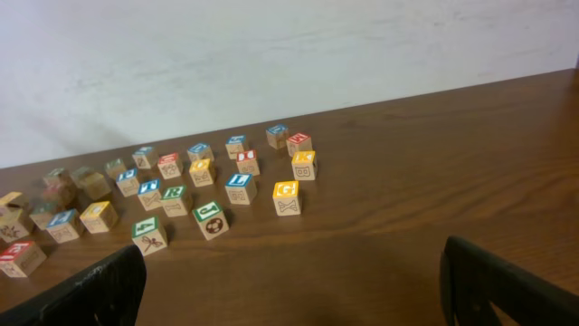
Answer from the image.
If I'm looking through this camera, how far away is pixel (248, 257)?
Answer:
0.315 m
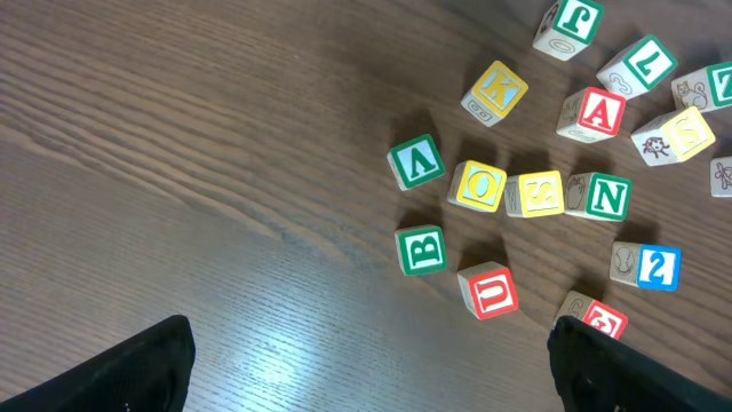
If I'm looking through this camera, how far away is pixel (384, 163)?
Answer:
0.285 m
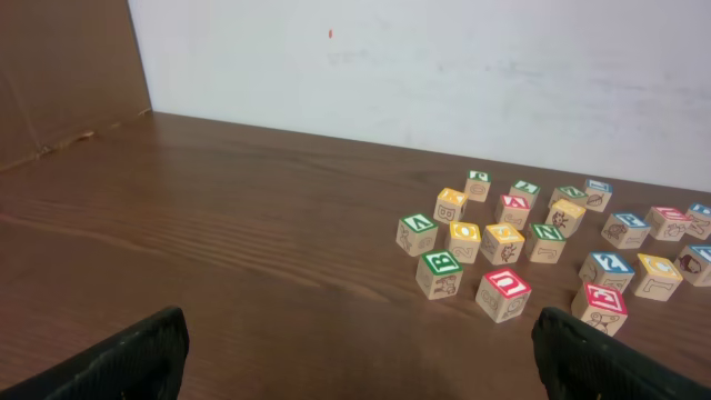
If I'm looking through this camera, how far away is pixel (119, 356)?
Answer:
0.070 m
